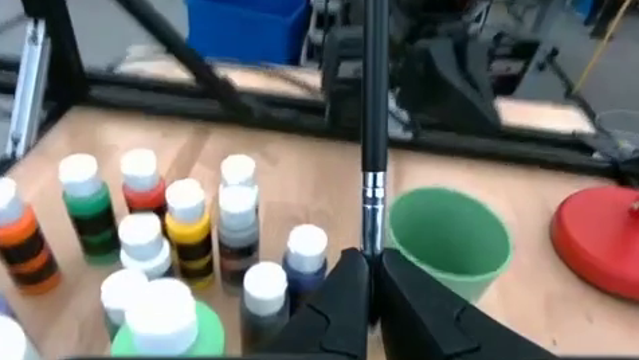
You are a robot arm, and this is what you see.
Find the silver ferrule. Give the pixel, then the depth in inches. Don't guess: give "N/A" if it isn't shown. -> <371, 234>, 4.1 inches
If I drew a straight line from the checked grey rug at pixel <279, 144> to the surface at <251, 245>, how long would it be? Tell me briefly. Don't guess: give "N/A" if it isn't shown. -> N/A
